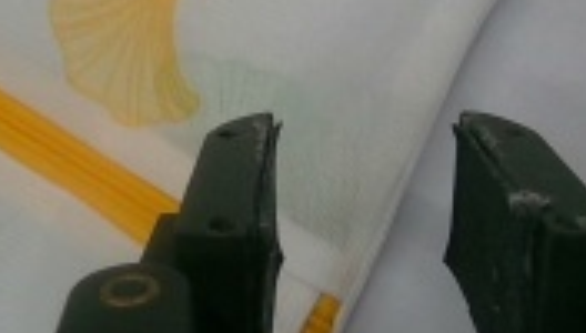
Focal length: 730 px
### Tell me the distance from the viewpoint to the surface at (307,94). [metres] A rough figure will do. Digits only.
0.15

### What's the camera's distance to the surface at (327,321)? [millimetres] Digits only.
137

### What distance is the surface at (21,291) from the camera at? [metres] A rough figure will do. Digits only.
0.16

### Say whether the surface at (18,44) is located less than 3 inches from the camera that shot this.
no

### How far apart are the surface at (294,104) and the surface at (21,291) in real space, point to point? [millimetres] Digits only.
71

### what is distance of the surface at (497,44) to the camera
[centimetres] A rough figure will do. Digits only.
14

